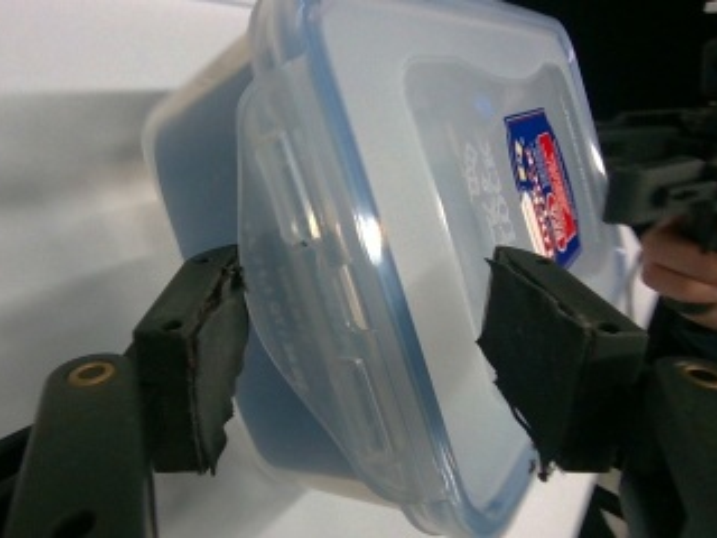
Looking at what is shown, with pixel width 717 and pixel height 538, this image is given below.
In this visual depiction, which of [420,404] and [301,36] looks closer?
[301,36]

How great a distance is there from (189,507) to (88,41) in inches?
6.02

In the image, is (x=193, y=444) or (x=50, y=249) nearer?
(x=193, y=444)

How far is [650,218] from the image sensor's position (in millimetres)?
208

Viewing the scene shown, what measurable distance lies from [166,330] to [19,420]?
0.214ft

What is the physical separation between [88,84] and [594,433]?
17.0cm

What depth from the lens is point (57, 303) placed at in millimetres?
120

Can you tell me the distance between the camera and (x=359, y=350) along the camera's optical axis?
0.104m

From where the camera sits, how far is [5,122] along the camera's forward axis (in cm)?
12.8

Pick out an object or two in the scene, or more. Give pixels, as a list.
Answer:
- container (406,225)

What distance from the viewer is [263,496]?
0.139 meters

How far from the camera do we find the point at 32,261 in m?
0.120

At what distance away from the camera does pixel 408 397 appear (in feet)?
0.332

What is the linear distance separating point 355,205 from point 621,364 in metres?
0.047

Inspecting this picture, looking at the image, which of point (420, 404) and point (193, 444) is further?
point (420, 404)

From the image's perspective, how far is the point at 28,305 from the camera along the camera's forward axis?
115mm

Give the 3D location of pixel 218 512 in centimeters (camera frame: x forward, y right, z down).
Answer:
(12.8, -3.8, 6.6)

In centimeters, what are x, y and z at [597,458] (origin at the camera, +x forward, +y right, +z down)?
(7.9, 3.7, 3.0)
